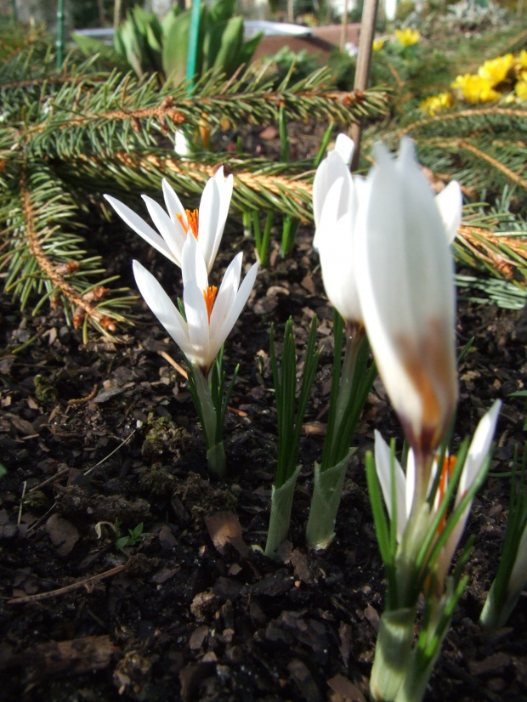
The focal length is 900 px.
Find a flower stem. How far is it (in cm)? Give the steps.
Pixel: (347, 376)
Edge pixels: (331, 452), (357, 326)
Span in the image = sqrt((357 - 331)^2 + (452 - 326)^2) = 129 px
Physical span: about 3.7 cm
Depth = focal length * physical span / span in the image = 900 * 3.7 / 129 = 25.8 cm
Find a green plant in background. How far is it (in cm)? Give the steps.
Pixel: (289, 427)
Edge pixels: (274, 556), (291, 318)
Span in the image = sqrt((291 - 274)^2 + (556 - 318)^2) = 239 px
Physical span: about 7.2 cm
Depth = focal length * physical span / span in the image = 900 * 7.2 / 239 = 27.1 cm
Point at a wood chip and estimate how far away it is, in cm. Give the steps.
Pixel: (226, 532)
Edge pixels: (211, 514), (247, 557)
Span in the image = sqrt((247 - 211)^2 + (557 - 514)^2) = 56 px
Physical span: about 1.8 cm
Depth = focal length * physical span / span in the image = 900 * 1.8 / 56 = 28.9 cm
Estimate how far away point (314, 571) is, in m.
0.284
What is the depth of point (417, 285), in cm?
19.0
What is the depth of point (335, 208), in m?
0.232
